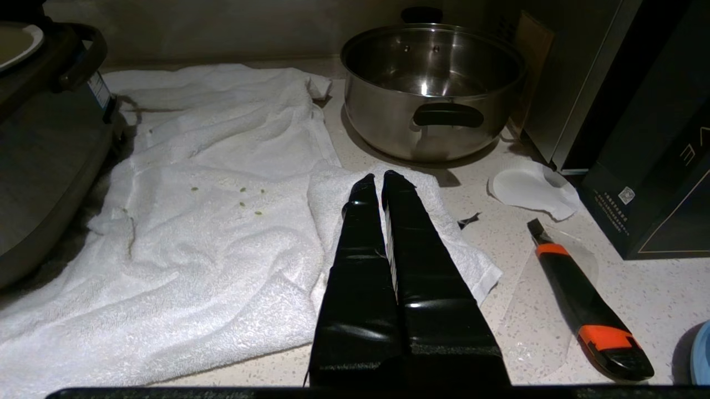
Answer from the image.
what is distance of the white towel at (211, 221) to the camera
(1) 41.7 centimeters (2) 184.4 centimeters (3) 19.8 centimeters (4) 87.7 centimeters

(1) 41.7 centimeters

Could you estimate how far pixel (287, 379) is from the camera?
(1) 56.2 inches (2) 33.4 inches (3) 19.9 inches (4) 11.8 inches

(4) 11.8 inches

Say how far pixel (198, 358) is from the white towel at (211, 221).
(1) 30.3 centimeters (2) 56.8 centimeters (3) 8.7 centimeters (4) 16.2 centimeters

(4) 16.2 centimeters

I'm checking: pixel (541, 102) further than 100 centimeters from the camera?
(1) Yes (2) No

(2) No

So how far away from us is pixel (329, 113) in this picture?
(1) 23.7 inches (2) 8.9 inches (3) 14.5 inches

(1) 23.7 inches

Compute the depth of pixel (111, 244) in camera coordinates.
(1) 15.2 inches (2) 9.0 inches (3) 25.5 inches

(1) 15.2 inches

